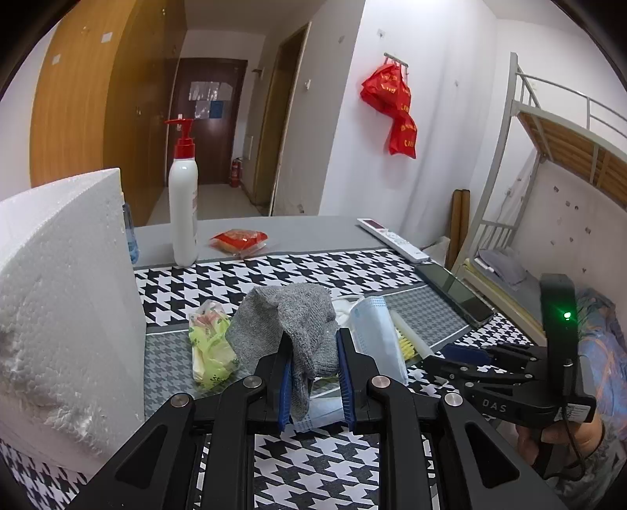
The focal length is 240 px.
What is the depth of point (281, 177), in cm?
192.4
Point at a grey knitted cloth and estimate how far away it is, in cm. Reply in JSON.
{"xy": [299, 308], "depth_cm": 10.0}
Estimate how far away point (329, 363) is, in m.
0.10
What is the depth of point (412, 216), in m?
1.81
